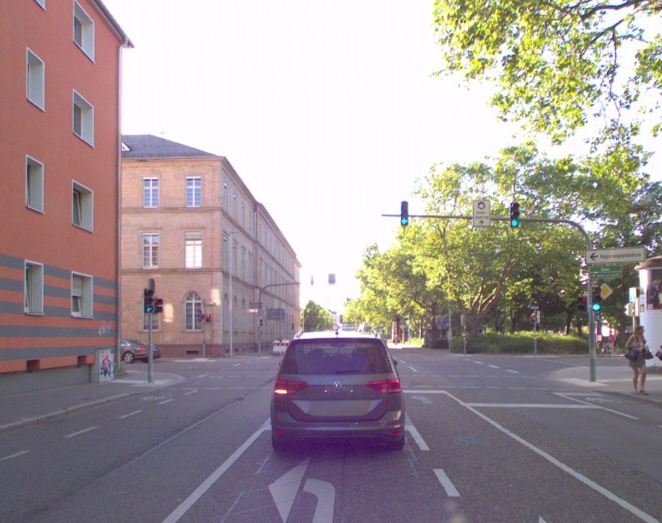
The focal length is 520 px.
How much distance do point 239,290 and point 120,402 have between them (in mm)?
29274

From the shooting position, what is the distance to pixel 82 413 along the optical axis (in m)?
10.7

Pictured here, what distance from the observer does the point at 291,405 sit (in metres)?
6.08

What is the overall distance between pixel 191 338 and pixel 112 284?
17578 mm

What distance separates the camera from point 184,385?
1657 cm

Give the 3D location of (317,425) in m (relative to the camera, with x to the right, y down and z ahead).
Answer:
(-0.17, 1.91, 5.93)

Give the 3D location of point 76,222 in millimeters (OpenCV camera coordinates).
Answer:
(-8196, -1175, 17110)

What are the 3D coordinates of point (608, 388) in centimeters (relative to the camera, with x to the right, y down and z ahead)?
(795, 361, 1452)

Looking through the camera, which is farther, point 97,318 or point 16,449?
point 97,318

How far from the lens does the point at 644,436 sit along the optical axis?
774cm

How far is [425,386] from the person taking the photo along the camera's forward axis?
1490 centimetres

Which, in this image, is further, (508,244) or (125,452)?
(508,244)

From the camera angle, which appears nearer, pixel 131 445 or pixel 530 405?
pixel 131 445

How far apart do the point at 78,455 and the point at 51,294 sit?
925cm

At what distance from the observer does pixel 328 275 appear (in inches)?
1543

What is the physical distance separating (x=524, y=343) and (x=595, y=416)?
3009cm

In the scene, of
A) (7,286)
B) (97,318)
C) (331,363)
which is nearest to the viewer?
(331,363)

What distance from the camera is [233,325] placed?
1539 inches

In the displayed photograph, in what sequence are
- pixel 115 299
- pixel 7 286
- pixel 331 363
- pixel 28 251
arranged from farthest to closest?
pixel 115 299 → pixel 28 251 → pixel 7 286 → pixel 331 363

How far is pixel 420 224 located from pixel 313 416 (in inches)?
1354

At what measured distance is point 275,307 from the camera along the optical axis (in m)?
58.3

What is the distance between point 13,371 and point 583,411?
13.4 meters

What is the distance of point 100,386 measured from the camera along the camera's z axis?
15717 mm
